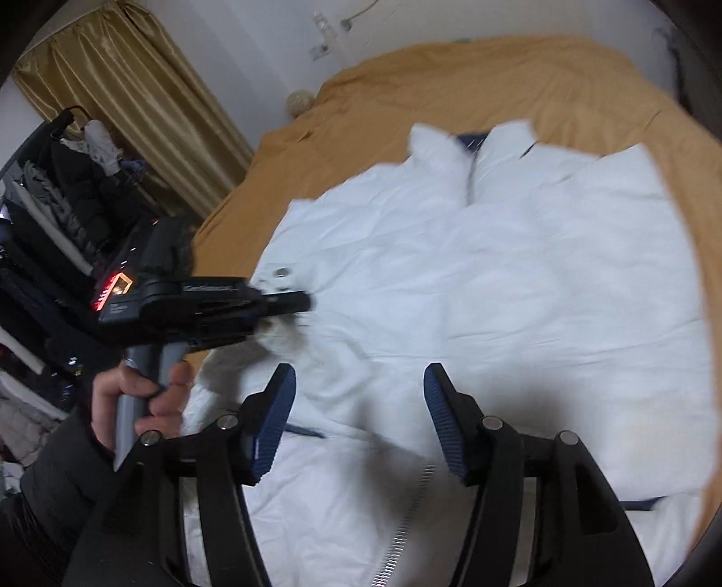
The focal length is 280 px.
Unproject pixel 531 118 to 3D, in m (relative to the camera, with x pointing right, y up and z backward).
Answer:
(0.378, 0.385, -0.419)

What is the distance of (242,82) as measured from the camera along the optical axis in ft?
4.36

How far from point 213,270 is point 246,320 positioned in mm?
424

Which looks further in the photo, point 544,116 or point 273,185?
point 273,185

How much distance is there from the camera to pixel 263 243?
1.682 ft

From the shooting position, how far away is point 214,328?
18.3 centimetres

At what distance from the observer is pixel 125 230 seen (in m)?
0.93

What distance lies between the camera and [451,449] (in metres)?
0.08

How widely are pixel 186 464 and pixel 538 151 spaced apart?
50.2 cm

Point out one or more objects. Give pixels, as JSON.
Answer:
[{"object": "grey handle", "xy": [131, 406]}]

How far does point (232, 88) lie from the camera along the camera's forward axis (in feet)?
4.42

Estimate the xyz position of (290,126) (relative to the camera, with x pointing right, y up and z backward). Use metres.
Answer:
(-0.255, 0.671, -0.928)

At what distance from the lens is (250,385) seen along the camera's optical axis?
0.20m

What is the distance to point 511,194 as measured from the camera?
0.975 feet

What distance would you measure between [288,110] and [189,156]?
29.63 inches

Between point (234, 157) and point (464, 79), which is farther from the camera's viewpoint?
point (234, 157)

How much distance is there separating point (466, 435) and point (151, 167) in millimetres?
1682

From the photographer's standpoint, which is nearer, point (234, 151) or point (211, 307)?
point (211, 307)
